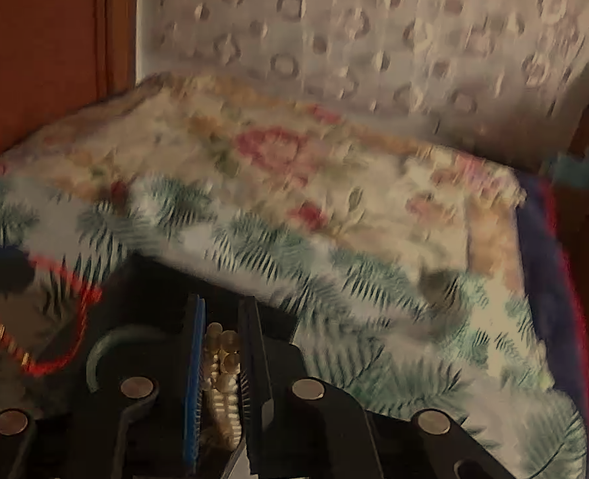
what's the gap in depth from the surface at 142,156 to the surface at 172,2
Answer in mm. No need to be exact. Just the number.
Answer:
940
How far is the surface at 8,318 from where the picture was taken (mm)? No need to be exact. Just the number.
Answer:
260
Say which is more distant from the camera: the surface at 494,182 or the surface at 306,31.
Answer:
surface at 306,31
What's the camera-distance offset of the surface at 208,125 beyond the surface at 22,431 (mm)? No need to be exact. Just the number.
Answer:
1091
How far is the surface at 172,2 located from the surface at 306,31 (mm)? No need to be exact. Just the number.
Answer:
768
